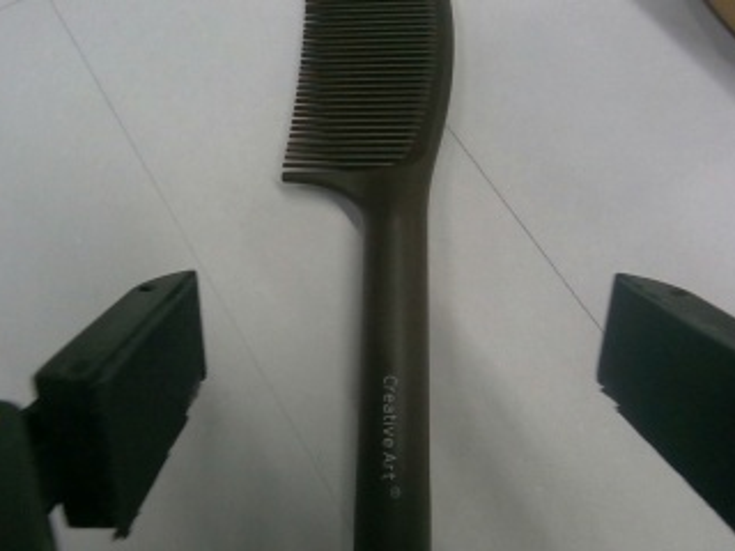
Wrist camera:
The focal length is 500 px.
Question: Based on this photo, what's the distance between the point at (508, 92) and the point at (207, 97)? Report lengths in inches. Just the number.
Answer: 4.0

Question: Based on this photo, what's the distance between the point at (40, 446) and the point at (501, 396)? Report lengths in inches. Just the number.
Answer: 4.6

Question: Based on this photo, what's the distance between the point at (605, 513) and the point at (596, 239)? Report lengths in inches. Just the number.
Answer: 3.1

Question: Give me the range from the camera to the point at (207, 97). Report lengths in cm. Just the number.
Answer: 16.8

